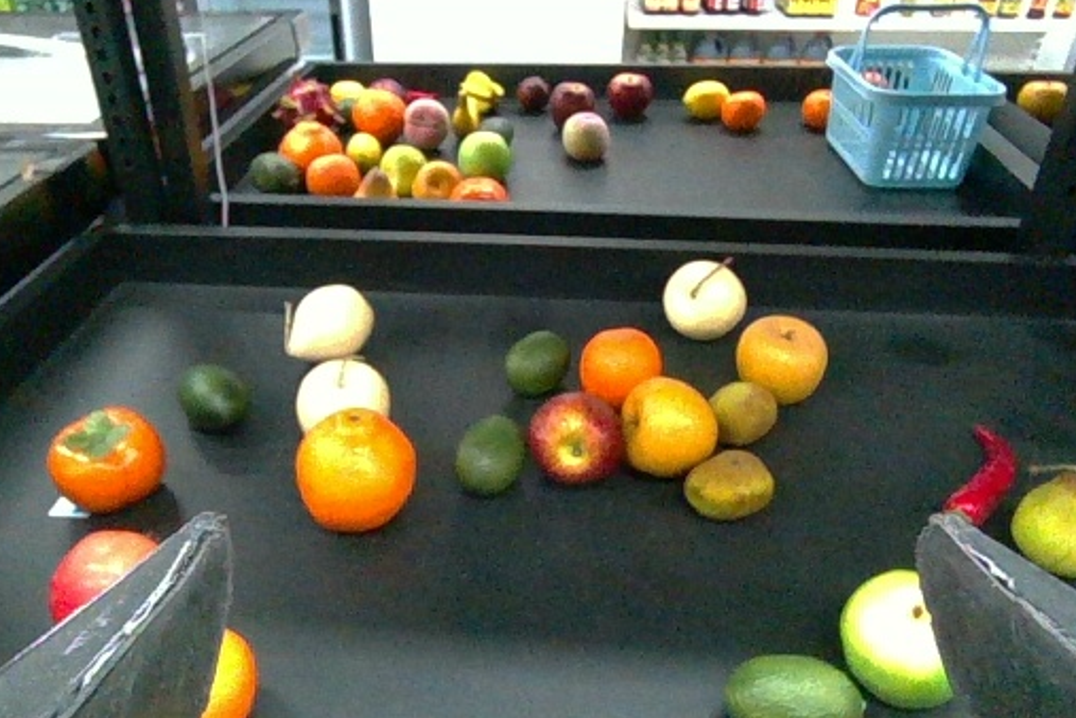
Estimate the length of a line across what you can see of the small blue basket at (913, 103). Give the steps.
Actual size ≈ 28.3 cm
Edge pixels: (832, 96), (1004, 96)
Size in pixels = 1004 − 832 = 172 px
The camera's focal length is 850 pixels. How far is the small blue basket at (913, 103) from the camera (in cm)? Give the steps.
Depth = focal length × actual size / size in pixels = 850 × 28.3 / 172 = 139.9 cm
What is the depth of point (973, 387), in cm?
89.3
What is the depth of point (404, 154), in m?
1.401
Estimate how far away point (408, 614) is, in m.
0.637
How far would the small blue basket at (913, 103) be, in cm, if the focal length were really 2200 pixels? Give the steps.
Depth = focal length × actual size / size in pixels = 2200 × 28.3 / 172 = 362.0 cm
